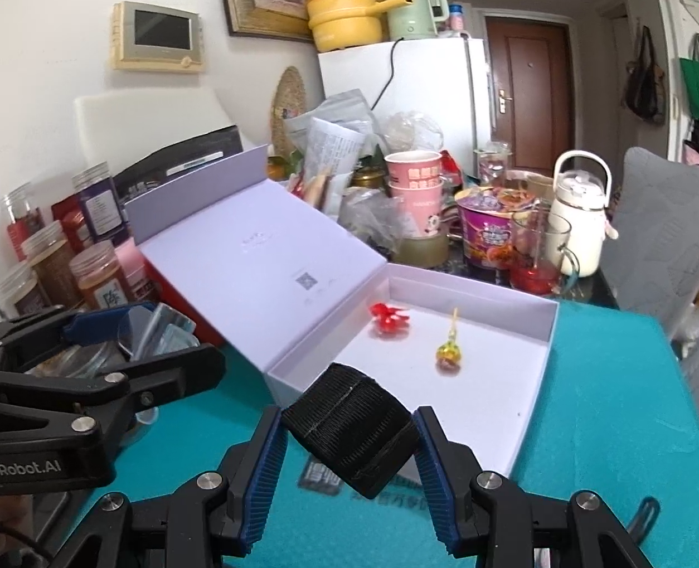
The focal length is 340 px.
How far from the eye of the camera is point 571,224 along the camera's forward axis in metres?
0.431

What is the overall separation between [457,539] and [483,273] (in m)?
0.505

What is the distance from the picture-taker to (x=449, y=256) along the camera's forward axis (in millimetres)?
576

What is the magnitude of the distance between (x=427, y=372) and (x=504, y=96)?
379.5 centimetres

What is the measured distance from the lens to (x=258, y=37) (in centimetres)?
76.7

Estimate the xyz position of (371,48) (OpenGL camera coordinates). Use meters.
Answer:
(0.066, 0.724, -0.871)

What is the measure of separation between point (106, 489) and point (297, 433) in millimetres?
340

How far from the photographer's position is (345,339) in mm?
394

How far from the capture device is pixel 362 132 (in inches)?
23.61

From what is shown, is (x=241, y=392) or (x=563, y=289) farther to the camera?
(x=563, y=289)

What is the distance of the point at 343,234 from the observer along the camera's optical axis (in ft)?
1.476

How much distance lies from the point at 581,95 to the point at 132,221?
3.878 metres

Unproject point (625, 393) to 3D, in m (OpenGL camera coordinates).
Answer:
(0.290, -0.104, -0.260)

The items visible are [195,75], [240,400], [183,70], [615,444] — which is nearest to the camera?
[615,444]

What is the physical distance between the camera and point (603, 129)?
223.5cm

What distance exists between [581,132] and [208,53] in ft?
11.741

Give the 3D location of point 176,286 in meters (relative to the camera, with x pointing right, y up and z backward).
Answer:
(-0.181, 0.001, -0.330)

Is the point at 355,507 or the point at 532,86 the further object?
the point at 532,86

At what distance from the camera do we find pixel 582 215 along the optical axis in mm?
417

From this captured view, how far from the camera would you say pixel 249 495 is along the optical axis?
6.8 cm

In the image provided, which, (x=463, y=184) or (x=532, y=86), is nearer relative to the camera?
(x=463, y=184)

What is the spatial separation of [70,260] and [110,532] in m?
0.386

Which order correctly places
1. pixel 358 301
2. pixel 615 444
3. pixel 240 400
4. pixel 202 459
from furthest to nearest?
pixel 358 301 → pixel 240 400 → pixel 202 459 → pixel 615 444
